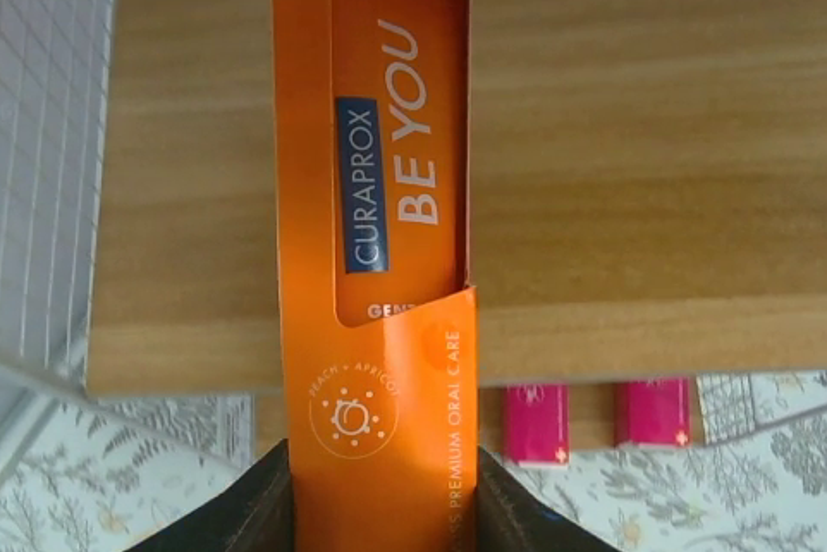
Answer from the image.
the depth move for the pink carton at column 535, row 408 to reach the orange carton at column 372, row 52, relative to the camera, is closer
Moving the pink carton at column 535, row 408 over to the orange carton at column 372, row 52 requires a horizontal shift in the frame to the left.
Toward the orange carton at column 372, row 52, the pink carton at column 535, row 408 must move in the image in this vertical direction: up.
